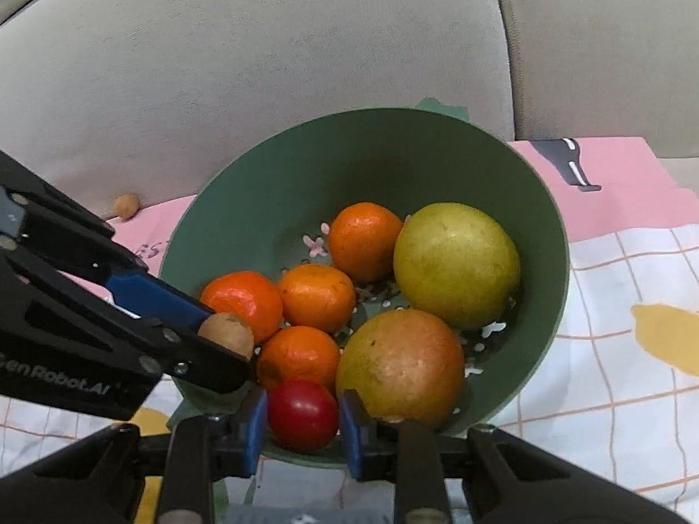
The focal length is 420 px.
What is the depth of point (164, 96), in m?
0.337
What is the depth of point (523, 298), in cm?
17.9
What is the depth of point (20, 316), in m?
0.079
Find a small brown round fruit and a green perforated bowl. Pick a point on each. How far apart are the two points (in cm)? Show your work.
Small brown round fruit: pixel (222, 329), depth ≈ 16.9 cm
Green perforated bowl: pixel (259, 215), depth ≈ 25.1 cm
Gap across the image ≈ 6.2 cm
Depth gap = 25.1 - 16.9 = 8.2 cm
Straight-line distance = sqrt(gap across the image^2 + depth gap^2) = sqrt(6.2^2 + 8.2^2) = 10.3 cm
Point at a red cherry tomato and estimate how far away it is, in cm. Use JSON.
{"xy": [303, 412], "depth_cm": 13.6}
